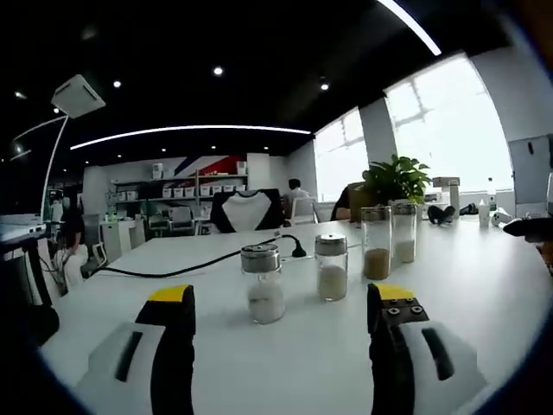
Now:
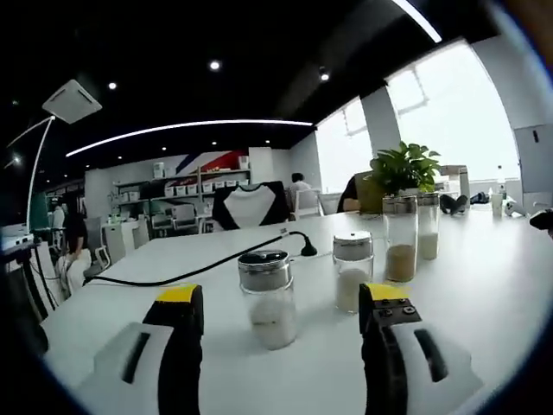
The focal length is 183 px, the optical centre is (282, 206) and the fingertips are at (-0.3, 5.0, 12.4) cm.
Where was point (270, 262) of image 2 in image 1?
[265, 252]
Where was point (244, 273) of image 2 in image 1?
[245, 259]
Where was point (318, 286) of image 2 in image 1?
[303, 280]
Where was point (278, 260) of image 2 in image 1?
[271, 250]
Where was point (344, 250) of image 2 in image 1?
[323, 247]
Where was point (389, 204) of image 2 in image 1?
[366, 213]
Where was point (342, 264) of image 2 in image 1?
[323, 260]
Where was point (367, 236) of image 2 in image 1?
[342, 237]
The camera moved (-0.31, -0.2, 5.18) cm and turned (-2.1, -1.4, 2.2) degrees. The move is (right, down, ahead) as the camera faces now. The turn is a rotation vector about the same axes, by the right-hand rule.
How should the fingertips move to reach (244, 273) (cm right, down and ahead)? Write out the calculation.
Match in image 1: (245, 259)
Lens distortion: small
Without the rotation = (245, 259) rotated by (2.1, 1.4, -2.2) degrees = (252, 253)
Shift in y = 253 - 273 = -20 px
Pixels from centre = 253 - 206 = 47 px
Depth = (focal length * move down - pixels from centre * move ahead) / shift = (183 * (-0.2) - 47 * 5.18) / (-20) = (-36.6 - 243.46) / (-20) = -280.06 / (-20) = 14.0 cm
Right of the camera ~ -3.1 cm
Down from the camera ~ 5.5 cm
From the fingertips = (right, down, depth) - fingertips = (-3.1, 5.5, 14.0) - (-0.3, 5.0, 12.4) = (-2.8, 0.5, 1.6) cm
Between the fingers? no
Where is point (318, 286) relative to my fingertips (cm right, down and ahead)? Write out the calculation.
Match in image 1: (303, 280)
Lens distortion: too large to triangulate
Depth ~ 24.9 cm
Right of the camera ~ 5.3 cm
Down from the camera ~ 11.9 cm
From the fingertips = (right, down, depth) - fingertips = (5.3, 11.9, 24.9) - (-0.3, 5.0, 12.4) = (5.6, 6.9, 12.5) cm
Between the fingers? no
